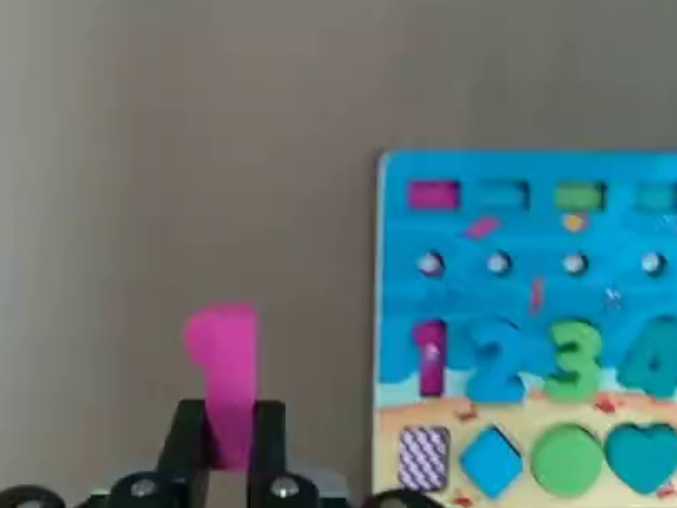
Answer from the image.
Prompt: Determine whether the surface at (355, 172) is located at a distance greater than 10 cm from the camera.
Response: yes

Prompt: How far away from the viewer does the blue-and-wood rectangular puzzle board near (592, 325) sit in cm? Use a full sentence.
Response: The blue-and-wood rectangular puzzle board near (592, 325) appears at a camera distance of 32.5 cm.

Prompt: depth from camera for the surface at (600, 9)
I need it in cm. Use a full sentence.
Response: From where the picture was taken, the surface at (600, 9) is about 31.1 cm away.

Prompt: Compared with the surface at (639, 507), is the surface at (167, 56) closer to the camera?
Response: yes

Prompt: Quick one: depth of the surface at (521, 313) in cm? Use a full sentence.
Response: From the viewpoint of this photo, the surface at (521, 313) is 32.3 cm away.

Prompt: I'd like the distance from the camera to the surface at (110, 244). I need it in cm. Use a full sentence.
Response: The z-distance from the camera to the surface at (110, 244) is 29.6 cm.

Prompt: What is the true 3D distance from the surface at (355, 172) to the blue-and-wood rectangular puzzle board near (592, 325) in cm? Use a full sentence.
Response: The actual distance between the surface at (355, 172) and the blue-and-wood rectangular puzzle board near (592, 325) is close to 13.4 cm.

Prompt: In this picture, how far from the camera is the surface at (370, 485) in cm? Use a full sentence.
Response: The distance from the camera to the surface at (370, 485) is 33.3 cm.

